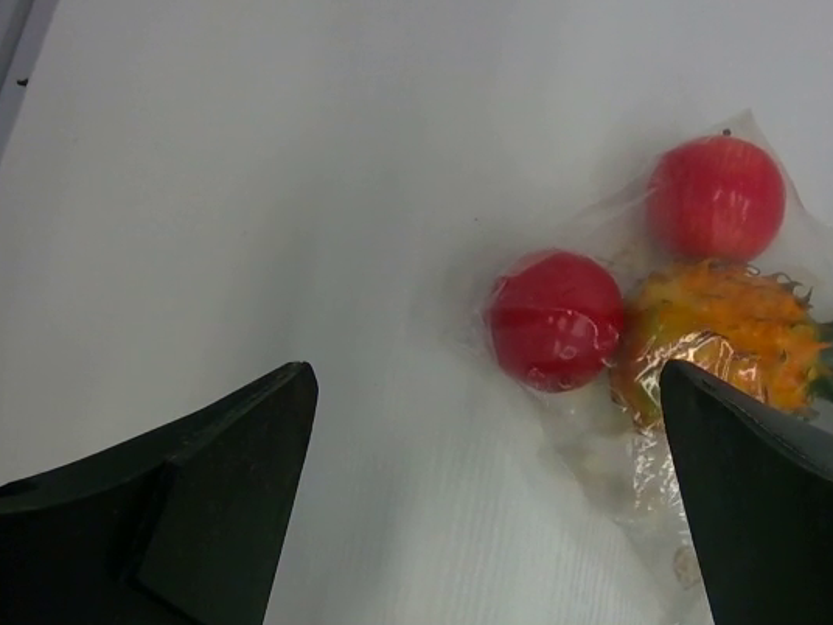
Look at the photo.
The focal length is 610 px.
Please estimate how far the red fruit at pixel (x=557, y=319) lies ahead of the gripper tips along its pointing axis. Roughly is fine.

10 cm

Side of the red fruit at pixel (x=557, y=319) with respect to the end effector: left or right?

Right

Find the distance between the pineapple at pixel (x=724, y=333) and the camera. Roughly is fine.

29 cm

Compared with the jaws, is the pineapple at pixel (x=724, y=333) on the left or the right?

Right

